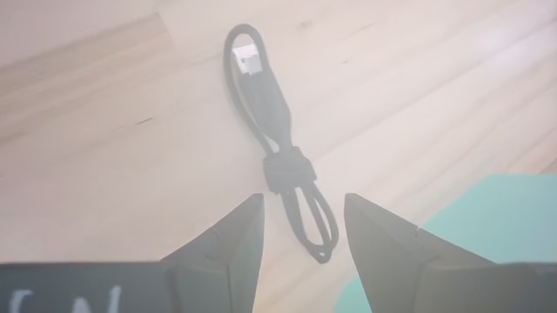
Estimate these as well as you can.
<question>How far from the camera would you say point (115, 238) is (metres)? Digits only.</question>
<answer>0.118</answer>
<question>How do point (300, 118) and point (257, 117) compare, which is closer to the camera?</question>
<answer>point (257, 117)</answer>
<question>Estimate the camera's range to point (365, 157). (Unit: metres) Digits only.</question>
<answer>0.168</answer>
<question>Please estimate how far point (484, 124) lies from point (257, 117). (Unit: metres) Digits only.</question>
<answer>0.185</answer>
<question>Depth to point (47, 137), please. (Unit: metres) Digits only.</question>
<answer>0.106</answer>
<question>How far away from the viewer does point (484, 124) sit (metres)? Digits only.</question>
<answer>0.211</answer>
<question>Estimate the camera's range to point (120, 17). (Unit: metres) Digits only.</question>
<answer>0.112</answer>
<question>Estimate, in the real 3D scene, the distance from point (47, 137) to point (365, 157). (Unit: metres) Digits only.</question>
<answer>0.152</answer>
